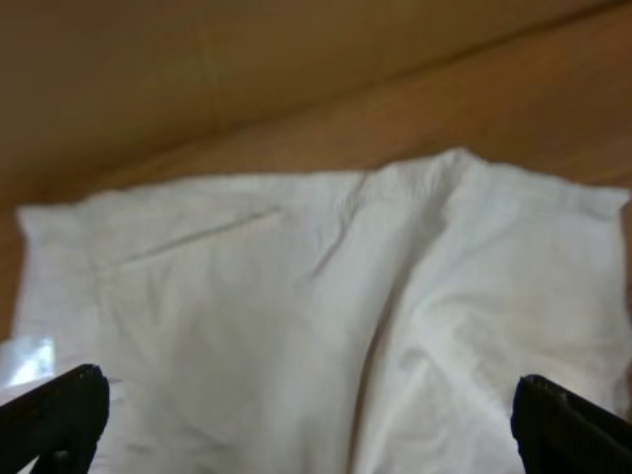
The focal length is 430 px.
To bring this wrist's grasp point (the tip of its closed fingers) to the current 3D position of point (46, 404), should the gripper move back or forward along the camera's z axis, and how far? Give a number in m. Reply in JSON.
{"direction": "back", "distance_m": 0.021}

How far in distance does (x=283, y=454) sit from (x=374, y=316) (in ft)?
0.414

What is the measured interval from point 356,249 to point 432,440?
0.161 meters

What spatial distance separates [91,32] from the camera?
22.1 centimetres

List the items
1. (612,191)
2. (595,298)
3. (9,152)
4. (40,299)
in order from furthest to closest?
(612,191) → (595,298) → (40,299) → (9,152)

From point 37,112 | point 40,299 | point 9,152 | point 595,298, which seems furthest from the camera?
point 595,298

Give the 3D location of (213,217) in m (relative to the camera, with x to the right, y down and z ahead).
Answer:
(-0.087, -0.016, 0.366)

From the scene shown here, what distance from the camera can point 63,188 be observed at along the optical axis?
0.362 meters

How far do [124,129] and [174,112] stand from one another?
0.127 feet

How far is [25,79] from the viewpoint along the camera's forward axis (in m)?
0.234

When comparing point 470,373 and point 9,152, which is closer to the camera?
point 9,152

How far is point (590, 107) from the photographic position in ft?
1.363

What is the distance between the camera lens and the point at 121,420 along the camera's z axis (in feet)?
1.049

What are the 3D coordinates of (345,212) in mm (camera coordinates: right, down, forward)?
(26, -21, 373)

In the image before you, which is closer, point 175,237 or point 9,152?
point 9,152

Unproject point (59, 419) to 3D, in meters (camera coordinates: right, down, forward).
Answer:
(-0.047, 0.034, 0.078)

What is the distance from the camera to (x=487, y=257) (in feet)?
1.213

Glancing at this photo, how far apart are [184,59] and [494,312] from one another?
30.4 centimetres

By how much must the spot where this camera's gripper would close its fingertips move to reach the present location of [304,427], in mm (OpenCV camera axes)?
(-7, 111, 230)

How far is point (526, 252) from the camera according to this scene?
37.3 cm

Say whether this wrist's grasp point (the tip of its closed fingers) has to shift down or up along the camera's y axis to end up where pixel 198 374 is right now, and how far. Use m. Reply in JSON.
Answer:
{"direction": "down", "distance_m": 0.073}

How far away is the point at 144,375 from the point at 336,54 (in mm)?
290

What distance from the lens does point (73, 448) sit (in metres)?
0.083

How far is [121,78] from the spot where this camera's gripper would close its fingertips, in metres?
0.245

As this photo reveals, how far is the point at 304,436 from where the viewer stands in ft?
1.062

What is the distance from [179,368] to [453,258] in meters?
0.242
